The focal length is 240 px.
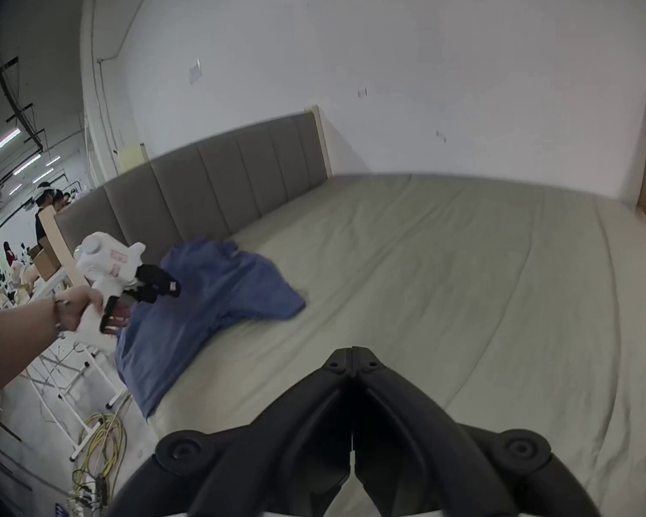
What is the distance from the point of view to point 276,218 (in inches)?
33.88

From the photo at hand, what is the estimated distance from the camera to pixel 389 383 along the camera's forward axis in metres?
0.08

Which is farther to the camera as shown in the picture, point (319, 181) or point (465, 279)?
point (319, 181)

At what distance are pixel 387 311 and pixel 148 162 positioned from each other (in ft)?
2.42

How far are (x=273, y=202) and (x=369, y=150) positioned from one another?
51.3 centimetres

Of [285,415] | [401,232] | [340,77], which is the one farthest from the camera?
[340,77]

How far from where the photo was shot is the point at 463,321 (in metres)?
0.32

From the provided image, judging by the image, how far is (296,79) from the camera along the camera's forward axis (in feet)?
3.40

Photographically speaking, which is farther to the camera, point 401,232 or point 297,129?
point 297,129

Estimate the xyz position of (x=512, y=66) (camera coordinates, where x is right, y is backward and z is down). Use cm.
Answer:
(65.2, -49.0, -68.9)

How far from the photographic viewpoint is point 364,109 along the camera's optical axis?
0.95m

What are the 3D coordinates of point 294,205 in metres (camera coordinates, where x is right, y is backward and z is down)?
(-0.116, -0.943, -0.207)

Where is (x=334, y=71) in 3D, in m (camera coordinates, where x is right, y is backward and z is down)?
(0.030, -0.913, -0.867)

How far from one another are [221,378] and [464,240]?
556 mm

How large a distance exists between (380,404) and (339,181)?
3.629 feet

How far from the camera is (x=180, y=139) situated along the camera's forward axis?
1956mm

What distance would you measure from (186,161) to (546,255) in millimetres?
994

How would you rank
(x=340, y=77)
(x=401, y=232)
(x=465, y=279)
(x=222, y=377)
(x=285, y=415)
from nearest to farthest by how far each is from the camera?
(x=285, y=415), (x=222, y=377), (x=465, y=279), (x=401, y=232), (x=340, y=77)

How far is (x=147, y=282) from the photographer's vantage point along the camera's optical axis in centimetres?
43.4

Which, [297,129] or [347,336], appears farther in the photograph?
[297,129]

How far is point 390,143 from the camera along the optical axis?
38.60 inches

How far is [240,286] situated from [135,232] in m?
0.39

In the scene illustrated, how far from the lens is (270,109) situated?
1.23 metres
